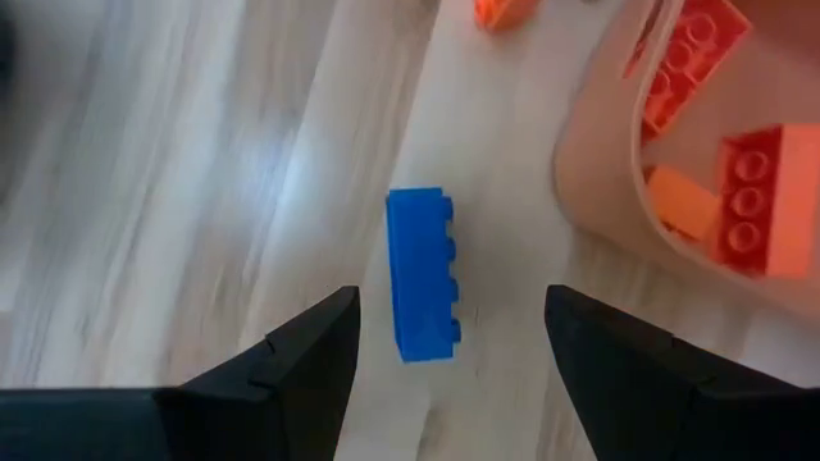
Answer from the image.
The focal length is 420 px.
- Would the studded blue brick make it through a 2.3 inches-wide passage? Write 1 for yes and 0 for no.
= 1
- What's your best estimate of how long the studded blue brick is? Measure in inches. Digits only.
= 2.6
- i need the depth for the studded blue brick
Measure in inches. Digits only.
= 6.1
